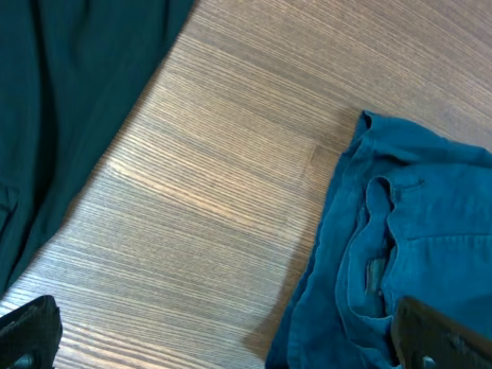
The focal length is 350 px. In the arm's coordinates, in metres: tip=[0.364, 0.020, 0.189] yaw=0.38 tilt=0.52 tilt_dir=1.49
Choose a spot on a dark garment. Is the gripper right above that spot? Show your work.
Dark garment: pixel (20, 74)
Spot straight below the gripper: (169, 231)
Gap right in the image ~ -0.110 m
Gap up in the image ~ 0.118 m
Image right, in the arm's axes = (cos(yaw), sin(yaw)) = (cos(0.38), sin(0.38)) = (0.929, 0.371)
Image up, in the arm's axes = (-sin(yaw), cos(yaw)) = (-0.371, 0.929)
Move = gap right * image right + gap up * image up = -0.110 * (0.929, 0.371) + 0.118 * (-0.371, 0.929) = (-0.146, 0.069) m
Goal = tip + move = (0.364, 0.020) + (-0.146, 0.069) = (0.218, 0.089) m
Distance to move = sqrt((-0.146)**2 + 0.069**2) = 0.161 m
Lined up (within 0.02 m)? 0.161 >= 0.02, so no
